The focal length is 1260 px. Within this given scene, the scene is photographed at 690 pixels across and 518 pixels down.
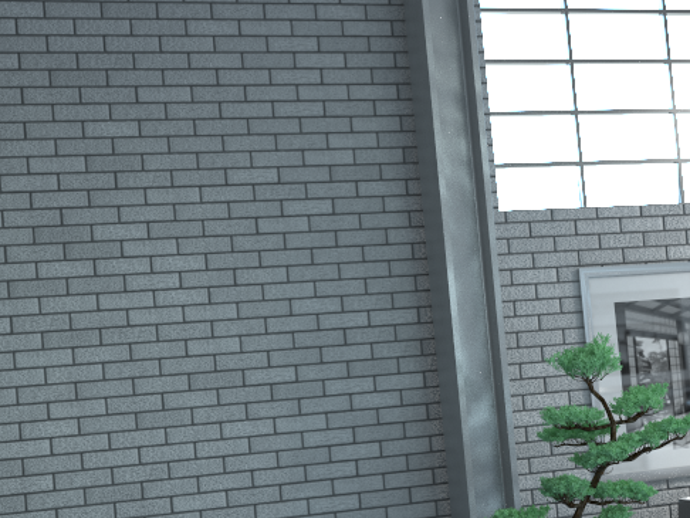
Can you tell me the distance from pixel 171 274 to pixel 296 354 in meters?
0.64

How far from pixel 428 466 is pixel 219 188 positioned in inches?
60.0

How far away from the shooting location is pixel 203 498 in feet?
17.0

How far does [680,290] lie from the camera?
605cm

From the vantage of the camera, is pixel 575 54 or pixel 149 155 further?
pixel 575 54

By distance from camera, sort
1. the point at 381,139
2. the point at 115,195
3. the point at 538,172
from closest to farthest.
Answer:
1. the point at 115,195
2. the point at 381,139
3. the point at 538,172

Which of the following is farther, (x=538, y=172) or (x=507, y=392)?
(x=538, y=172)

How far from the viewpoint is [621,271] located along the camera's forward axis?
5955mm

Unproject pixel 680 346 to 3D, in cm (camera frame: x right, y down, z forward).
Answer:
(159, 42, 601)

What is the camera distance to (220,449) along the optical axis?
5.24 metres

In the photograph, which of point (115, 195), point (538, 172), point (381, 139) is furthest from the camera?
point (538, 172)

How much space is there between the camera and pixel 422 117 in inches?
218

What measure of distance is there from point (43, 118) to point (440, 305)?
1841 mm

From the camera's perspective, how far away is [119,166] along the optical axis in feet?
17.3

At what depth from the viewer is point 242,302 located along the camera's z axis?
17.6 feet

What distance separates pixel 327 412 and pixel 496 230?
1.16 meters

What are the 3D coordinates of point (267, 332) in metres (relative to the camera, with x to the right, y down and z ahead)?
(-0.33, 0.32, 5.38)

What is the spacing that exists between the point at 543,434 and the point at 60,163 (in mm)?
2245

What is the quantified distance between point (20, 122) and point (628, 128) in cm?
296

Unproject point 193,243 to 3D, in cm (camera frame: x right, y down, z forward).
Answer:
(-64, -6, 533)

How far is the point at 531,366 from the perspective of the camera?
576 cm

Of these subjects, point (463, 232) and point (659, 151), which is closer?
point (463, 232)

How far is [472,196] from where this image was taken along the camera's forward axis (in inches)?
218
